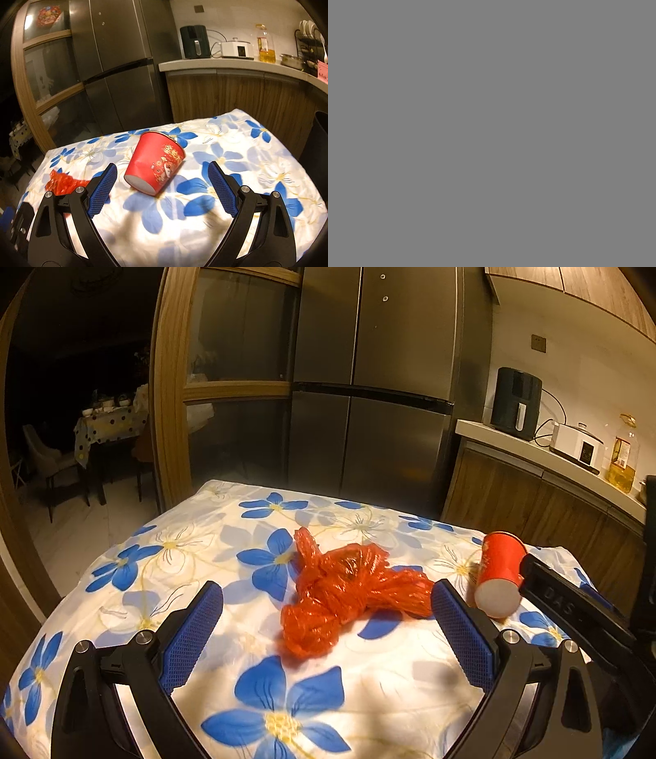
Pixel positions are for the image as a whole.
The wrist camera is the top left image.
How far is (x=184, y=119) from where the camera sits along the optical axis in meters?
0.86

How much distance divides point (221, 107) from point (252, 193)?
732 mm

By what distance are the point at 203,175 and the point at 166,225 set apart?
9.6 centimetres

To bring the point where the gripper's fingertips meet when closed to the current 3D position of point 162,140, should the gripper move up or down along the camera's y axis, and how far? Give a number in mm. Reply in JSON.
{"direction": "up", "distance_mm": 21}

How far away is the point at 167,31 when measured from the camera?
0.77 metres

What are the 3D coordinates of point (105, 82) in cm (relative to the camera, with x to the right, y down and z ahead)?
(-40.8, -34.6, 77.9)

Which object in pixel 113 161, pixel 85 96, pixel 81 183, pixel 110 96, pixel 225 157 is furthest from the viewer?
pixel 85 96

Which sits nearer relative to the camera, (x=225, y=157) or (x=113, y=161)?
(x=225, y=157)

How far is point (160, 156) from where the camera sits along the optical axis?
172 mm

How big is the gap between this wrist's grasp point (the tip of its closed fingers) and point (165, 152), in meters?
0.05

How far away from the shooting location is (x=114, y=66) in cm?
67.6

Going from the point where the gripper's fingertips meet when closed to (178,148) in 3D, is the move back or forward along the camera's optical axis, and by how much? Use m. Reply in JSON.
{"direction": "forward", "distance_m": 0.066}

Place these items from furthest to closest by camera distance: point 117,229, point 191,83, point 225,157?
1. point 191,83
2. point 225,157
3. point 117,229

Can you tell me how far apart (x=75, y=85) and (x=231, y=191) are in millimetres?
1265

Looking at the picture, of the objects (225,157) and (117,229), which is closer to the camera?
(117,229)

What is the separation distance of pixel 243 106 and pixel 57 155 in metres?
0.93

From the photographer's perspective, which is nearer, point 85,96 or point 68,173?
point 68,173

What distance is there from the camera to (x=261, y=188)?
0.433 ft

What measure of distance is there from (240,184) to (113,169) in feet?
0.58

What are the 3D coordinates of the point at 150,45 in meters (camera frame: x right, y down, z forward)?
(-0.069, -0.490, 0.599)

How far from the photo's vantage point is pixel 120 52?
1.978 feet

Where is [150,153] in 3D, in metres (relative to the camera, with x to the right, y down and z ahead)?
(-0.016, 0.031, 0.172)

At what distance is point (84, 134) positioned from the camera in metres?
1.10

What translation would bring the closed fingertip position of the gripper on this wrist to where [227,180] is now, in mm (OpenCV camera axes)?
(47, 0, -51)

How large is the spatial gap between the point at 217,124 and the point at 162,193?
0.805 ft

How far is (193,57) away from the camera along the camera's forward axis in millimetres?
835

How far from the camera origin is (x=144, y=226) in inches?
4.94
